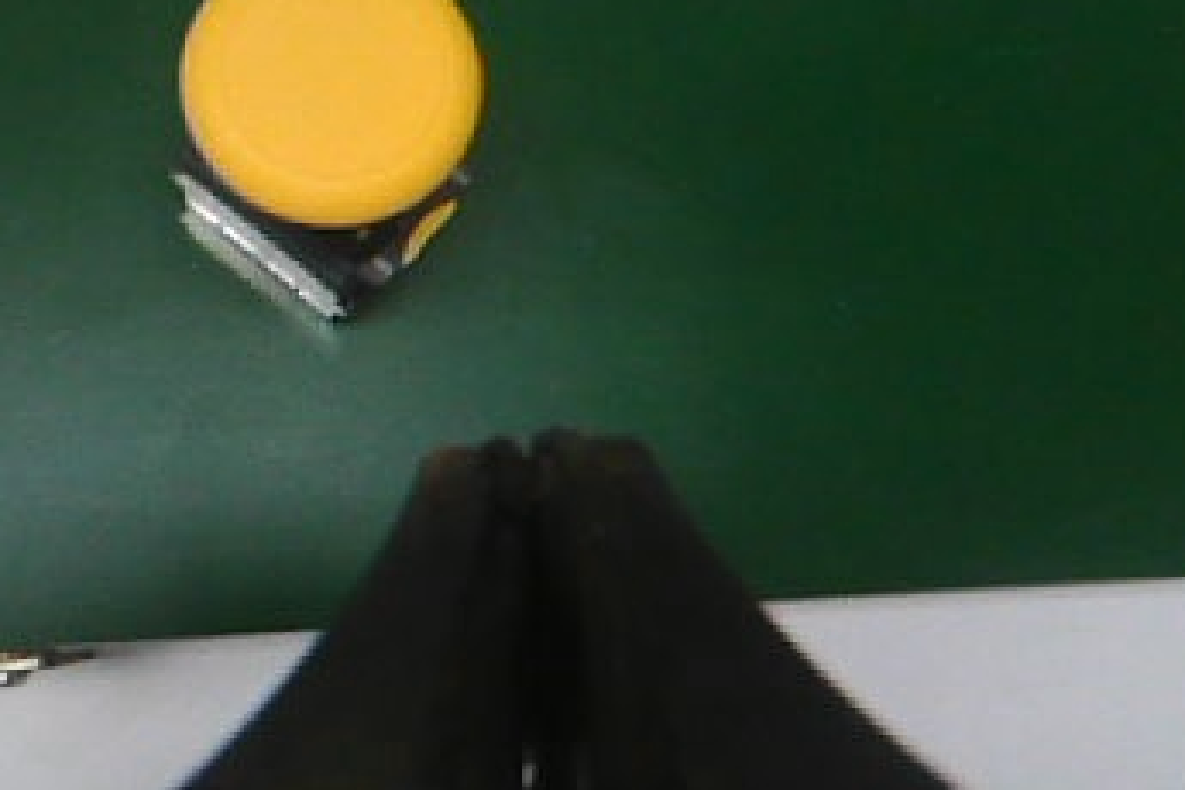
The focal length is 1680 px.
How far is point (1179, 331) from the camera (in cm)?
30.3
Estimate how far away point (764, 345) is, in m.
0.291
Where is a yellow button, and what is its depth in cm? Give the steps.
Pixel: (328, 66)
Edges: (180, 82), (482, 82)
Apparent size = 482 − 180 = 302 px
Physical size ≈ 3.7 cm
Depth = focal length × physical size / apparent size = 1680 × 3.7 / 302 = 20.6 cm
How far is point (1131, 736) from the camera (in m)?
0.354
